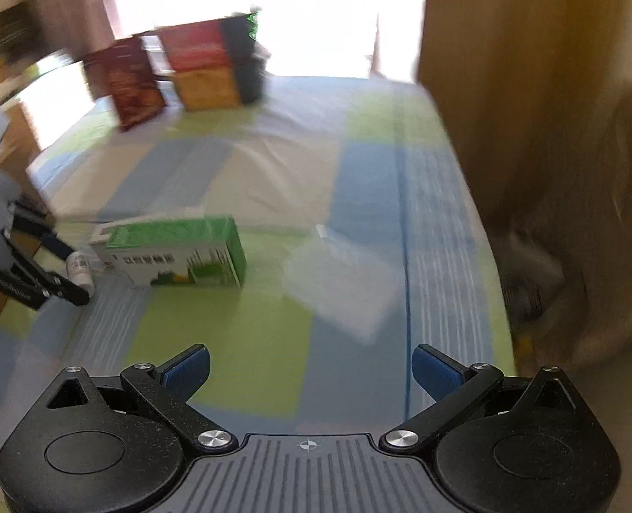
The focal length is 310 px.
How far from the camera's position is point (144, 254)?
0.764 ft

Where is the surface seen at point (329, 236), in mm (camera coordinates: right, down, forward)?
(12, -19, 305)

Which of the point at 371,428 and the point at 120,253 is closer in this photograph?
the point at 371,428

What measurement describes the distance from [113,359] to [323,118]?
42.5 cm

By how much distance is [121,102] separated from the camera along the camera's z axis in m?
0.432

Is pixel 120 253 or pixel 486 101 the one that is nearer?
pixel 120 253

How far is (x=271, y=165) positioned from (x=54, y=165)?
447mm

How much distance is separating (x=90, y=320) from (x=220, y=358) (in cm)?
14.0

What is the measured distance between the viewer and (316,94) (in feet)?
1.727

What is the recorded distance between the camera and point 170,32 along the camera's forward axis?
0.360m

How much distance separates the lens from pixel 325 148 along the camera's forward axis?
15.94 inches

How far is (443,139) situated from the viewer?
43.0cm

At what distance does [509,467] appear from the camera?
0.041 meters

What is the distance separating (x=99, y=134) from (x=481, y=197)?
87.7 cm

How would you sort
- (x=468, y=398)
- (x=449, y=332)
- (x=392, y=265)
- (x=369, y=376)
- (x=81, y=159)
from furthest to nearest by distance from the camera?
(x=81, y=159) > (x=392, y=265) > (x=449, y=332) > (x=369, y=376) > (x=468, y=398)

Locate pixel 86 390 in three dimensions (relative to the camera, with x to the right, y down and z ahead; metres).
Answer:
(-0.059, 0.034, 0.062)

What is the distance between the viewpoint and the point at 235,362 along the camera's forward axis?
223 mm

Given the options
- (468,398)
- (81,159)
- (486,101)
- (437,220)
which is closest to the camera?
(468,398)

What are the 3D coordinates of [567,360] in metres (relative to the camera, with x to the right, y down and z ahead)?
(0.525, 0.206, 0.485)

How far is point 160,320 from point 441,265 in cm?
25.5

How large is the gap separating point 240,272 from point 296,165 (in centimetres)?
17.6

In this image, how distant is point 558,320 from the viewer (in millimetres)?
547

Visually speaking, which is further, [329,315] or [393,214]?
[393,214]
